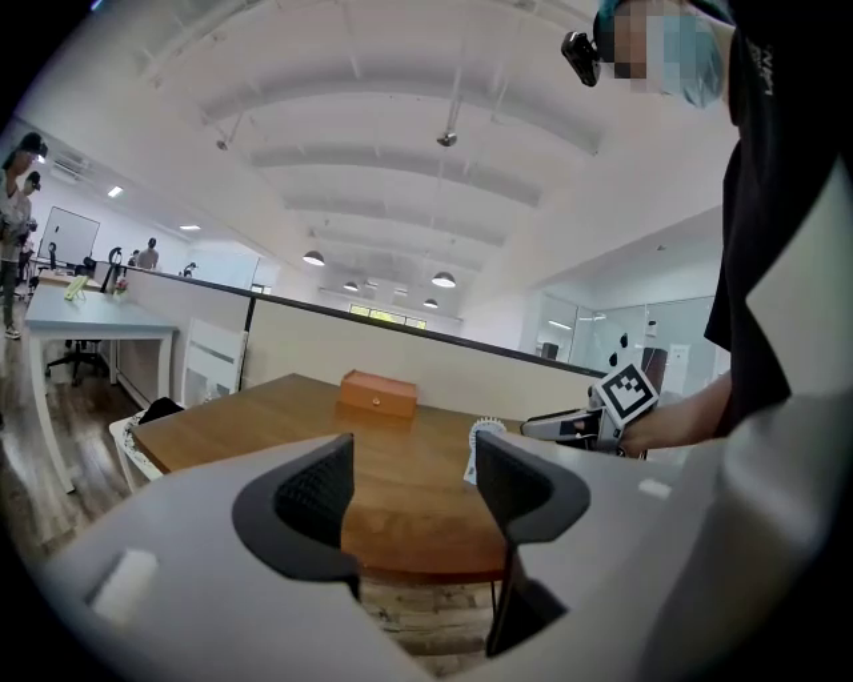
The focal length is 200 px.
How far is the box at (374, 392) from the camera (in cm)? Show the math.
Physical size ≈ 23.5 cm
Opposite edges: (342, 385), (416, 403)
Apparent size = sqrt((416 - 342)^2 + (403 - 385)^2) = 76 px
Distance = focal length * physical size / apparent size = 200 * 23.5 / 76 = 61.8 cm
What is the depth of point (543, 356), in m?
2.432
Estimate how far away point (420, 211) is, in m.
3.812
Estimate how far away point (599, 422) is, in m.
0.204
